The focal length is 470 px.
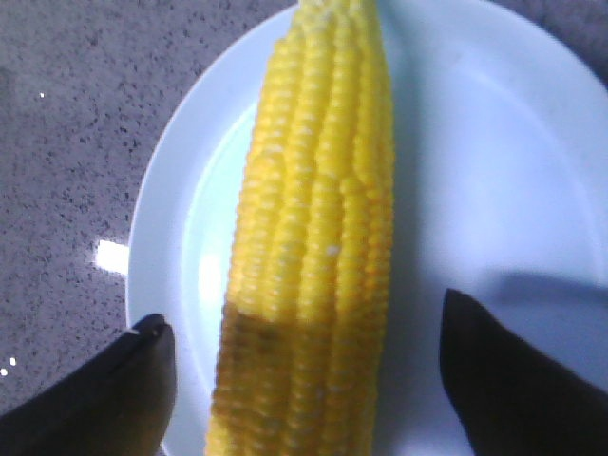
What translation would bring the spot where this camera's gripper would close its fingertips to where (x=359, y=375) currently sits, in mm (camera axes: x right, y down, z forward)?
(12, 8, 2)

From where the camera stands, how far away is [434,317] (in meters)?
0.14

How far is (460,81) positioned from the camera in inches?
5.46

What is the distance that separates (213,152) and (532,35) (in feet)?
0.41

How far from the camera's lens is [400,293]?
15.0cm

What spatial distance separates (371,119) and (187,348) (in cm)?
12.2

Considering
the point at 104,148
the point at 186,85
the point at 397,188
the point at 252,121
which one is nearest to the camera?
the point at 397,188

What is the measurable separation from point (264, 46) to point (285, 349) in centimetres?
11.2

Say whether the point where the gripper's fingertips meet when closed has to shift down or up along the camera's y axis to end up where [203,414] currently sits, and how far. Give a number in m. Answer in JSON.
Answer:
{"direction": "down", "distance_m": 0.044}

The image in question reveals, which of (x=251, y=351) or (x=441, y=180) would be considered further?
(x=441, y=180)

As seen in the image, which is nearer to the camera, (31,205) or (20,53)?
(31,205)

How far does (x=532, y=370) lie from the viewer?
0.08 meters

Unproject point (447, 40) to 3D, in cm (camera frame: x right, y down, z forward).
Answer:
(4.2, -5.1, 13.6)

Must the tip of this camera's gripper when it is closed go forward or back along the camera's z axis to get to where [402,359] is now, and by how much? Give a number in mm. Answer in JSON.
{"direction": "forward", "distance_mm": 31}

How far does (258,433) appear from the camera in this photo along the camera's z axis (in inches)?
4.43

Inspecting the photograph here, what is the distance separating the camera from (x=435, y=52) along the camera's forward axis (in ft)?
0.46

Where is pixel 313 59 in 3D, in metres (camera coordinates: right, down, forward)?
(0.004, -0.043, 0.127)

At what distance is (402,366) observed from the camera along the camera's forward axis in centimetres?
14.7

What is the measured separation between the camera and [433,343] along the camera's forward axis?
0.14m

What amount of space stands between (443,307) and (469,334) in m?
0.04

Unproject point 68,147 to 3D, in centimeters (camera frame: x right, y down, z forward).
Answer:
(-13.3, -4.0, 26.9)

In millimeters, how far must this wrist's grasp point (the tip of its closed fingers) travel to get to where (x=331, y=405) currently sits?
15

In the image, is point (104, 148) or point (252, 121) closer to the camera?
point (252, 121)

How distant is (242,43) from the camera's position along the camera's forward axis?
0.17m

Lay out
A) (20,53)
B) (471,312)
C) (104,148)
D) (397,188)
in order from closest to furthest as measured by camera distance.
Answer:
1. (471,312)
2. (397,188)
3. (104,148)
4. (20,53)

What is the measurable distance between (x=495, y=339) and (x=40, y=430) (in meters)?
0.08

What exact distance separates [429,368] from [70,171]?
0.22 m
